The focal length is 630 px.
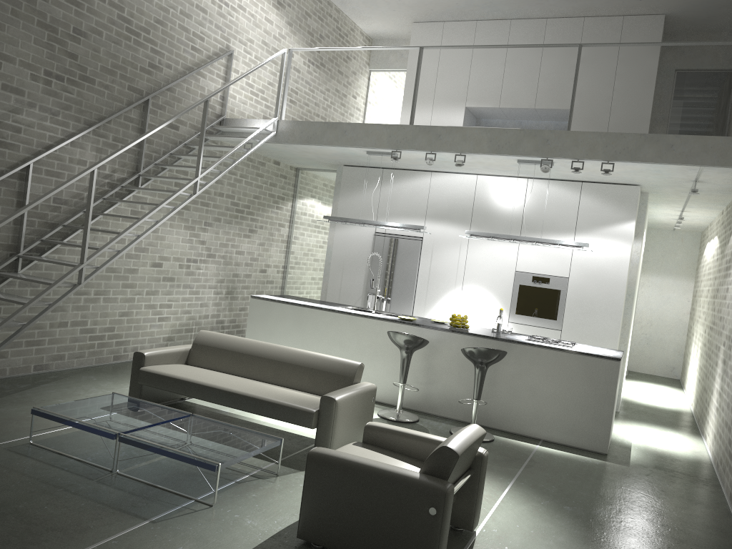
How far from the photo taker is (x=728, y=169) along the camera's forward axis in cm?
639

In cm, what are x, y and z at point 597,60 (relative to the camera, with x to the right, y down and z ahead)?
(374, -346, 1026)

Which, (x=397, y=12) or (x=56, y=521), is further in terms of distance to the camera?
(x=397, y=12)

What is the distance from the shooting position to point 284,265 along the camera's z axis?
10.8 m

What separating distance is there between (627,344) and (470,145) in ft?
11.8

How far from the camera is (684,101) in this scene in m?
10.5

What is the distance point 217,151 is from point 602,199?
5.19 metres

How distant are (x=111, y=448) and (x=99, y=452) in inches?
4.8

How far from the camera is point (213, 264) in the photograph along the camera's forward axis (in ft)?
29.7

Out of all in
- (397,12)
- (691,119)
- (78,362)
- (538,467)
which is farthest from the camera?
(397,12)

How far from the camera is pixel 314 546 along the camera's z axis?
355cm

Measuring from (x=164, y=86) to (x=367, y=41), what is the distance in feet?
19.5

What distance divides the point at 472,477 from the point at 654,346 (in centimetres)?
1050

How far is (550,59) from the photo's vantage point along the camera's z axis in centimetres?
1056

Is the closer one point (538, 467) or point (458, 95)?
point (538, 467)

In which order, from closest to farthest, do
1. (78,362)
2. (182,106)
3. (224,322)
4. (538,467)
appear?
(538,467)
(78,362)
(182,106)
(224,322)

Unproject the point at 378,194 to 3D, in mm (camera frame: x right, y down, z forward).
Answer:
(186, -1196, 9431)

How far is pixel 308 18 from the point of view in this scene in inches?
412

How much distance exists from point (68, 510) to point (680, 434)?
6888 mm

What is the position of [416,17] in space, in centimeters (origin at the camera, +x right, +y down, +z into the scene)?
(90, -459, 1132)

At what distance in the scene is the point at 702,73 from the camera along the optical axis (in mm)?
10413

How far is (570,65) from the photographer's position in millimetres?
10420
